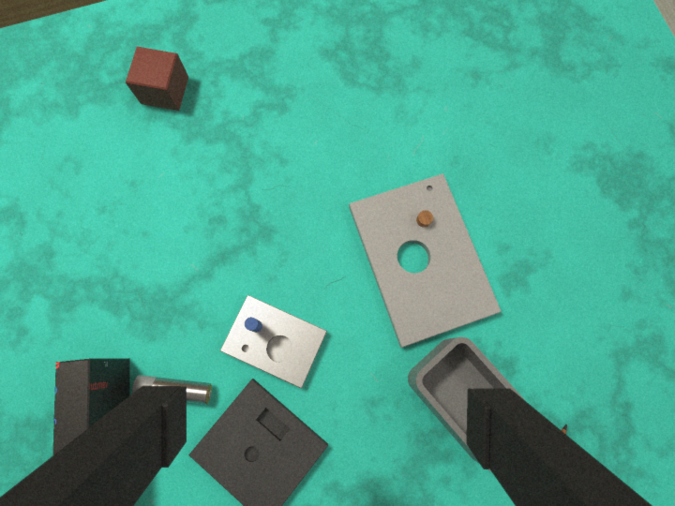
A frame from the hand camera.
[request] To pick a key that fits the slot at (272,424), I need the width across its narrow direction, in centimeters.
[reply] about 1.0 centimetres
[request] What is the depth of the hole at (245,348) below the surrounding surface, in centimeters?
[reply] about 0.5 centimetres
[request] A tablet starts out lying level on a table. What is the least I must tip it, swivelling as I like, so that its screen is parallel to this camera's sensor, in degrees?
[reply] about 13°
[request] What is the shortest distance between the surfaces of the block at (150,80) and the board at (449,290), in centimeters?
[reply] about 15.7 centimetres
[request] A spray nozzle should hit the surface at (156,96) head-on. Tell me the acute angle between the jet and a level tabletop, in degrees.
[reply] about 0°
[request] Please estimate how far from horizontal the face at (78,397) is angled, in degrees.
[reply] about 0°
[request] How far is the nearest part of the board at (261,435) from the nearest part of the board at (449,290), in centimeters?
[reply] about 8.3 centimetres
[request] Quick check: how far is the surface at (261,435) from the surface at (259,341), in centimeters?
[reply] about 6.2 centimetres
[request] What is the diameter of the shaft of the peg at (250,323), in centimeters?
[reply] about 0.9 centimetres
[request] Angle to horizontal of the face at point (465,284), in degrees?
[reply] about 0°
